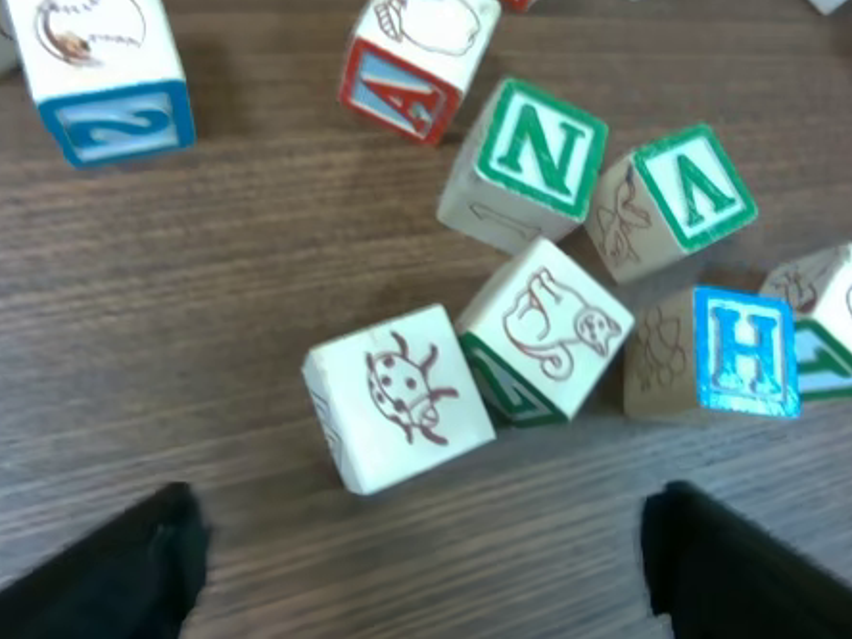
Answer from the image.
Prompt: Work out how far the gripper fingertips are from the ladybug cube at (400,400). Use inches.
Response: 1.2 inches

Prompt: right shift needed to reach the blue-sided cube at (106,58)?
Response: Nope

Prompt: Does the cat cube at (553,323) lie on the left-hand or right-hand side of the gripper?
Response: Right

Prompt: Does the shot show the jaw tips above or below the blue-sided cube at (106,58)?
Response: Below

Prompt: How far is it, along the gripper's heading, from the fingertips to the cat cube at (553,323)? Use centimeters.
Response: 4.9 centimeters

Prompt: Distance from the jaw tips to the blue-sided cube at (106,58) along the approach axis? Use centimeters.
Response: 6.3 centimeters

